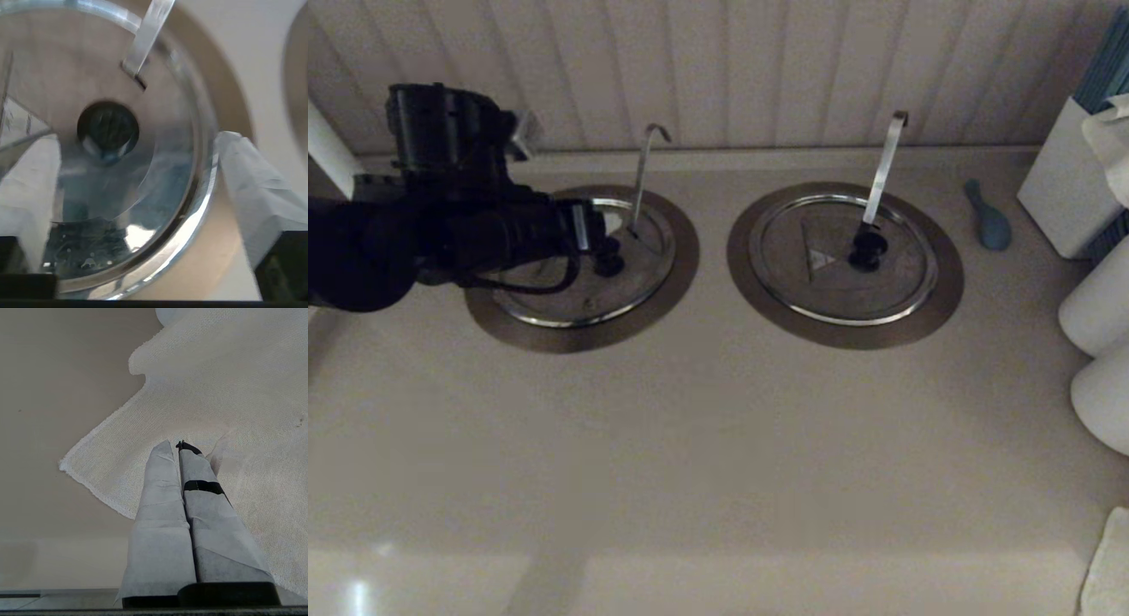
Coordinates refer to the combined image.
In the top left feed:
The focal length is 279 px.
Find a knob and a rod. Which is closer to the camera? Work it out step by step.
Knob: at (108, 130), depth ≈ 19.6 cm
Rod: at (146, 38), depth ≈ 21.8 cm
Comparison: 19.6 < 21.8
Closer to the camera: knob
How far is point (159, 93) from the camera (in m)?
0.235
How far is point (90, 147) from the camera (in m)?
0.201
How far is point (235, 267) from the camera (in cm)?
20.8
